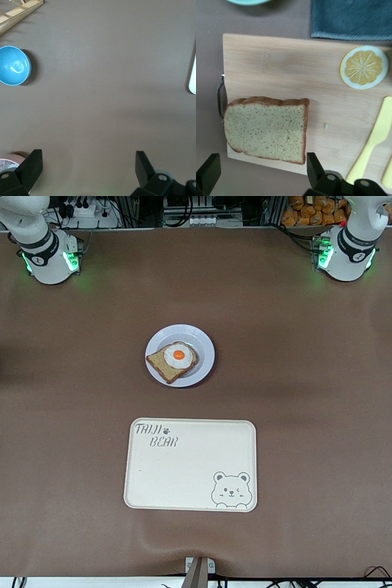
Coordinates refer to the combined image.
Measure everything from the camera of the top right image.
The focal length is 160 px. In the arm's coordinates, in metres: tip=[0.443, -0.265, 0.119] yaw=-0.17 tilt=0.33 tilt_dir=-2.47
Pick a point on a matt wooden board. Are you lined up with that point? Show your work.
Matt wooden board: at (277, 65)
Going straight down, the gripper lands at: (279, 116)
Gap right in the image ≈ -0.006 m
Gap up in the image ≈ 0.076 m
Image right, in the arm's axes = (cos(yaw), sin(yaw)) = (cos(-0.17), sin(-0.17)) = (0.986, -0.169)
Image up, in the arm's axes = (-sin(yaw), cos(yaw)) = (0.169, 0.986)
Move = gap right × image right + gap up × image up = -0.006 × (0.986, -0.169) + 0.076 × (0.169, 0.986) = (0.007, 0.076) m
Goal = tip + move = (0.443, -0.265) + (0.007, 0.076) = (0.450, -0.189) m
Distance to move = √(0.007² + 0.076²) = 0.076 m
Lined up (within 0.02 m)? 0.076 ≥ 0.02, so no
